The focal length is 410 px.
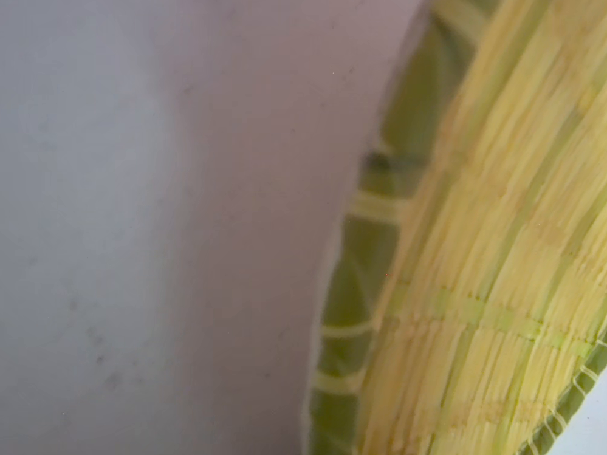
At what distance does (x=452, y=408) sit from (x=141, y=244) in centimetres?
8.2

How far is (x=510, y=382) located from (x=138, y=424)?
0.104 meters

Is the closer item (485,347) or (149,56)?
(149,56)

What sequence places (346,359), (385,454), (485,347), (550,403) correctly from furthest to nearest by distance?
(550,403) → (485,347) → (385,454) → (346,359)

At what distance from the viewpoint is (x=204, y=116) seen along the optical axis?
0.249 ft

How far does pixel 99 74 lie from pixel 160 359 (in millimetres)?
43

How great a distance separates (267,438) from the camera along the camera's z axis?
8.5 centimetres

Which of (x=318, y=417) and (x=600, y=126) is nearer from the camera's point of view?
(x=318, y=417)

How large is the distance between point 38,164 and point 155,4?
2.9cm

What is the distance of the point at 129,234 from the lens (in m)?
0.070

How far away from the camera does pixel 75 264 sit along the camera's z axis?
6.7 cm

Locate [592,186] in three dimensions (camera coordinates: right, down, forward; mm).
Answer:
(86, -12, 110)

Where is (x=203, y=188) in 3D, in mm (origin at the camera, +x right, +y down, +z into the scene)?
(-17, -6, 76)

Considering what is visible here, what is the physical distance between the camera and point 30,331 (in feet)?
0.210

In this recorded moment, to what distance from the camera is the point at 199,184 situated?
0.249ft

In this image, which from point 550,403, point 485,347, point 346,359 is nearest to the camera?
point 346,359

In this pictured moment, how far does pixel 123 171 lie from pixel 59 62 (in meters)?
0.015

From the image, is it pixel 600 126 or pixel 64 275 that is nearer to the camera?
pixel 64 275

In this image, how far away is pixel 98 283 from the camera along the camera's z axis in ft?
0.224

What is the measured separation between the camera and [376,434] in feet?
0.261

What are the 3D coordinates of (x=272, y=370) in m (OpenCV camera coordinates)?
(-0.006, 0.028, 0.086)

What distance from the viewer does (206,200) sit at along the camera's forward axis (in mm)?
77

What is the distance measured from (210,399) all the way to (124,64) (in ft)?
0.180
